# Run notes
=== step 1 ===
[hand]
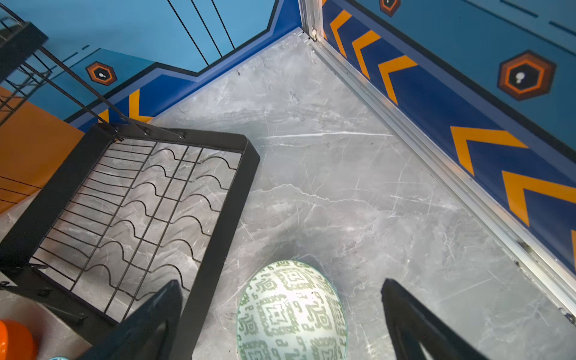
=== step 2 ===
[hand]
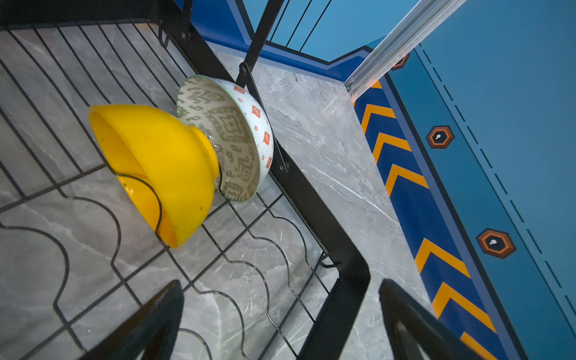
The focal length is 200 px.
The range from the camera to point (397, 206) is 48.7 cm.
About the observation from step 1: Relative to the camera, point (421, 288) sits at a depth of 24.2 cm.
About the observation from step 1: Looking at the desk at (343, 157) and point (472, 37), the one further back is the desk at (343, 157).
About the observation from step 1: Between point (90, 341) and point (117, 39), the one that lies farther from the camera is point (117, 39).
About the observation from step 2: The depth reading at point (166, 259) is 19.8 cm.
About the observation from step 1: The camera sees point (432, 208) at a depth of 27.1 cm.
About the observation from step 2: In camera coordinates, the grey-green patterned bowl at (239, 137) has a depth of 24.5 cm.
